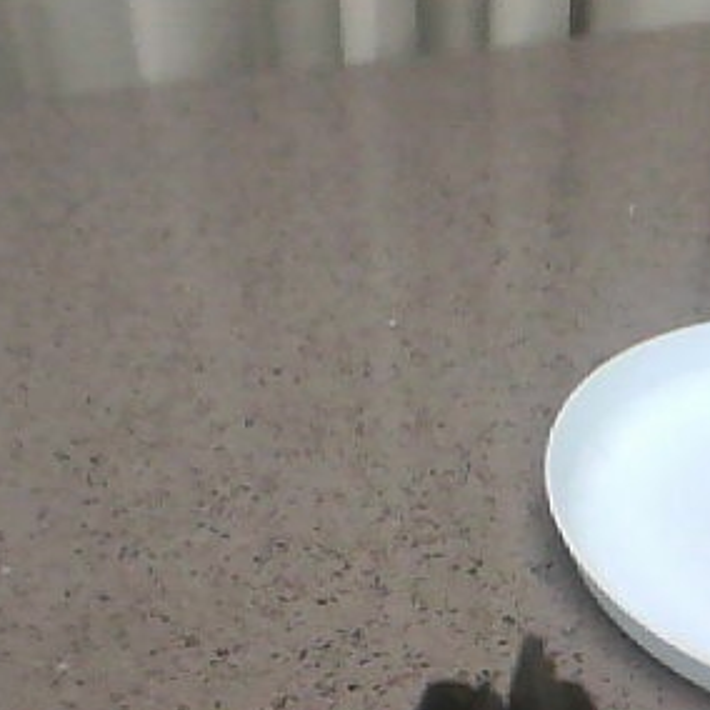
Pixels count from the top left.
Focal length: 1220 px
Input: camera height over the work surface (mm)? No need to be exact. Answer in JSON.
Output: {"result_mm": 243}
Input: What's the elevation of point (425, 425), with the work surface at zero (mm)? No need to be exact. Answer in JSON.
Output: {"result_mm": 0}
